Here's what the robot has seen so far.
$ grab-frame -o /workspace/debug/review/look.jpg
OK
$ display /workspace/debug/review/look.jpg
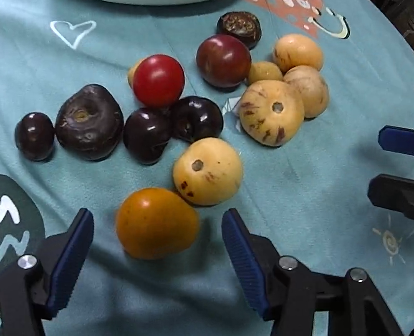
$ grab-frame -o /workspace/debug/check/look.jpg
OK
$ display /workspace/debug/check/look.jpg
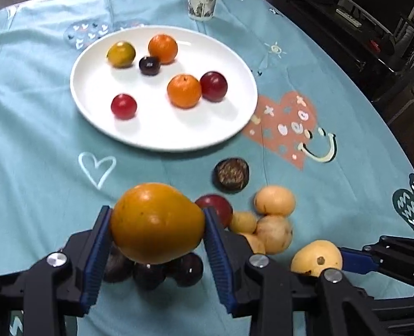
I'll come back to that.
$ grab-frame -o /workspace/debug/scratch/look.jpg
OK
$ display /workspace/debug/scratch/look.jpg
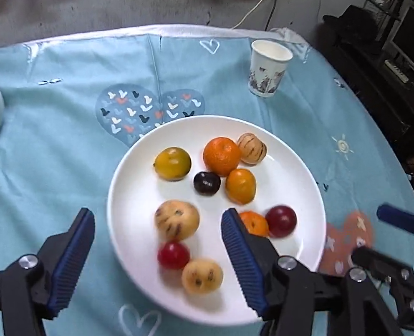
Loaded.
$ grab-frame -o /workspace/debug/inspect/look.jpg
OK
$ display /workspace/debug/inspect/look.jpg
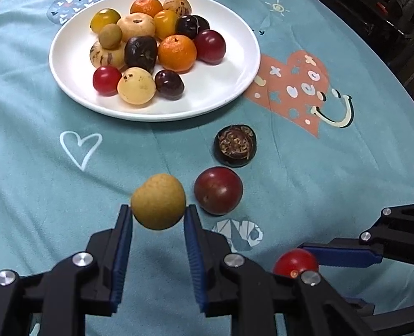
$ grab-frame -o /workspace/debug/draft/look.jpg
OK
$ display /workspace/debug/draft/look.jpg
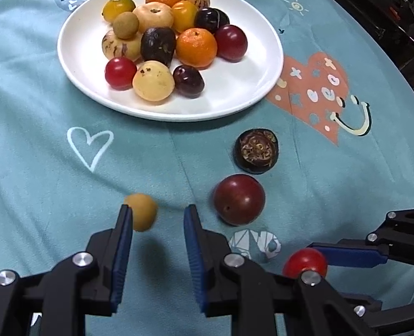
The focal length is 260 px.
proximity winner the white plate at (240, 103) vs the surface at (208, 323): surface at (208, 323)
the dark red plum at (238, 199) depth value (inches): 7
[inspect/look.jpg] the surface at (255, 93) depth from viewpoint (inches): 11
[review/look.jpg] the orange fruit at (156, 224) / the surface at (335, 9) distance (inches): 15
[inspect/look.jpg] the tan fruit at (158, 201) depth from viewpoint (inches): 4
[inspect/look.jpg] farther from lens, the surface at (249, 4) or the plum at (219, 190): surface at (249, 4)
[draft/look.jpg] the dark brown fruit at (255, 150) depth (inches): 9
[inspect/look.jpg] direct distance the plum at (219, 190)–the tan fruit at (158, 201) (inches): 4
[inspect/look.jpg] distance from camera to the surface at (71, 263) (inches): 3
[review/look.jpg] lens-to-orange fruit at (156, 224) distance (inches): 5
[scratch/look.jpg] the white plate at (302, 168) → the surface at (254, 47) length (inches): 8
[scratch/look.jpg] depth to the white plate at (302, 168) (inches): 13
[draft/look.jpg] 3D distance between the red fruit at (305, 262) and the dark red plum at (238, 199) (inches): 3
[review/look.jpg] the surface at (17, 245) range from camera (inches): 5
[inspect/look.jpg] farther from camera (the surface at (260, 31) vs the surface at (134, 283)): surface at (260, 31)
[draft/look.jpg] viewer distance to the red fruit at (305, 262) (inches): 6
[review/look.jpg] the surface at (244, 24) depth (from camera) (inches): 8
